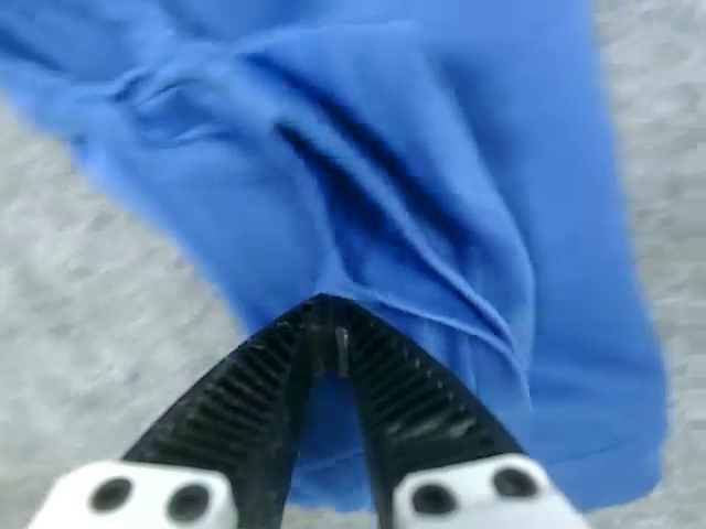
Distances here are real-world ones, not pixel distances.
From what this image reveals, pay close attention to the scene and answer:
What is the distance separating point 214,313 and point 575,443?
12.0cm

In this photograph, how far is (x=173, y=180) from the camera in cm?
12.9

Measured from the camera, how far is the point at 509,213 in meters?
0.129

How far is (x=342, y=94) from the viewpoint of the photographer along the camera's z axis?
117mm

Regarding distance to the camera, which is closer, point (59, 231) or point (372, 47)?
point (372, 47)

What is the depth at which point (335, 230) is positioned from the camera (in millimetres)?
133

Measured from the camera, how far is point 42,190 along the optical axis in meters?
0.137

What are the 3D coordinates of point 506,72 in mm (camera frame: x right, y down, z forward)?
(36, -42, 114)

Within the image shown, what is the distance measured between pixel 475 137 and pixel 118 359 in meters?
0.131

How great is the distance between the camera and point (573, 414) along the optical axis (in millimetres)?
154

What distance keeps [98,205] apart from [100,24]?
0.047 meters

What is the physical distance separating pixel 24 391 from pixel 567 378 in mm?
181

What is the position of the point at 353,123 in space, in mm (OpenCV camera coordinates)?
(2, -32, 120)

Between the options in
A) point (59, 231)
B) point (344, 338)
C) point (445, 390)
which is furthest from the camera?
point (59, 231)

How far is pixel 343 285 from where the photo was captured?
136mm

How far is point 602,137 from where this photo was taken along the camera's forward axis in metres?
0.121

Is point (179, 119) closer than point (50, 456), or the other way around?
point (179, 119)

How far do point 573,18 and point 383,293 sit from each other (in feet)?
0.257

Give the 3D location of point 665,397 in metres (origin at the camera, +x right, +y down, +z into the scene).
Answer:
(0.096, 0.042, 0.151)

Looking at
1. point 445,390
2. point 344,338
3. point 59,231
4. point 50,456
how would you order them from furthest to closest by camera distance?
point 50,456 → point 59,231 → point 344,338 → point 445,390

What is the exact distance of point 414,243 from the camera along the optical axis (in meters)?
0.130

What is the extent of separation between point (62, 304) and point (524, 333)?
0.139 metres

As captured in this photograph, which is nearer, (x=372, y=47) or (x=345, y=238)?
(x=372, y=47)
